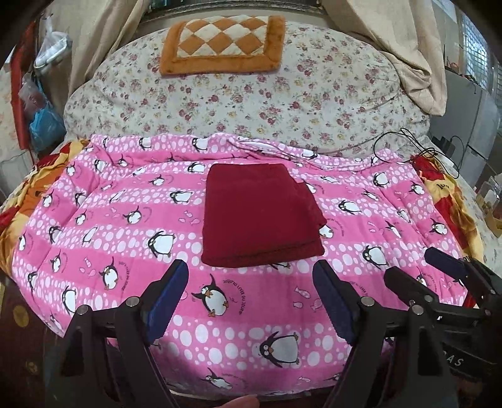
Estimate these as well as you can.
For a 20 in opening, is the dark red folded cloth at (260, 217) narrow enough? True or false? true
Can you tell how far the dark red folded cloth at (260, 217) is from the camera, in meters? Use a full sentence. The dark red folded cloth at (260, 217) sits 0.316 m from the camera.
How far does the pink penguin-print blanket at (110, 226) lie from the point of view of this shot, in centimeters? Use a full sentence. The range from the camera to the pink penguin-print blanket at (110, 226) is 32.0 cm.
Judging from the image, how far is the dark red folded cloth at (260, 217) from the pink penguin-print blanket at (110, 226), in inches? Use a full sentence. Going straight from the dark red folded cloth at (260, 217) to the pink penguin-print blanket at (110, 226) covers 12.1 in.
